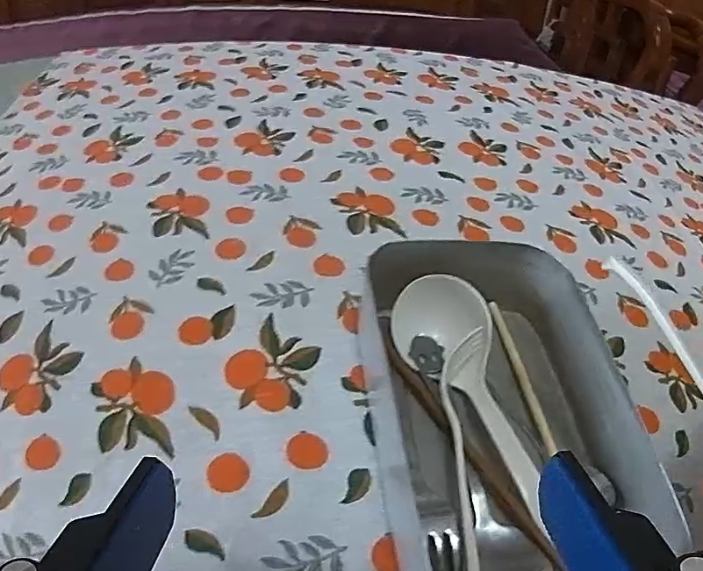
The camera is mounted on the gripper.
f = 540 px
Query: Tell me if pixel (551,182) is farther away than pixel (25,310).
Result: Yes.
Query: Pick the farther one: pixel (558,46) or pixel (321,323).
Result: pixel (558,46)
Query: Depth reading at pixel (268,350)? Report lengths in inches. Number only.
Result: 11.9
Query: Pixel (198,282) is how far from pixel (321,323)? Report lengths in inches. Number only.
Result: 3.3
